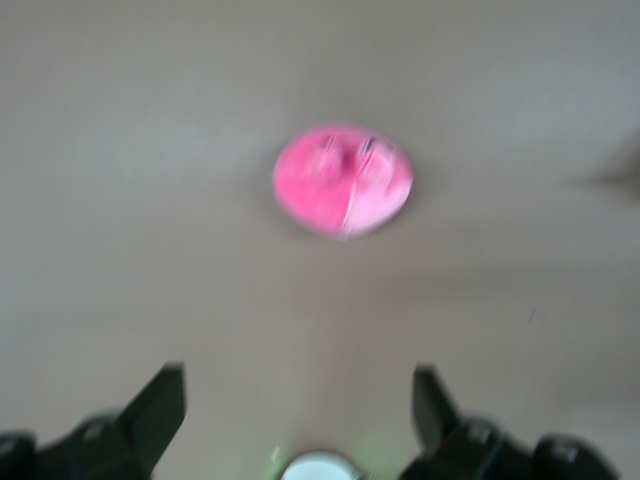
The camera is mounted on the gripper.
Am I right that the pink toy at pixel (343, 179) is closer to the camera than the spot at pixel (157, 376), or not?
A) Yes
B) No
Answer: B
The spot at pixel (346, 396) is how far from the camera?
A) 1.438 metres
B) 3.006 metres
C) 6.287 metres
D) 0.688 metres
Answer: D
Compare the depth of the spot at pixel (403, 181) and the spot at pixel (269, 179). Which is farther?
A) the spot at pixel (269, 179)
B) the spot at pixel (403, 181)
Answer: A
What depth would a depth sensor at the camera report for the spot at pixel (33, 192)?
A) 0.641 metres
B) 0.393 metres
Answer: A
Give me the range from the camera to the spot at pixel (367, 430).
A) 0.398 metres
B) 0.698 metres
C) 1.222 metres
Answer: B
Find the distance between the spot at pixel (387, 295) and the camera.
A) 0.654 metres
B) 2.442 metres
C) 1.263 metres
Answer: A
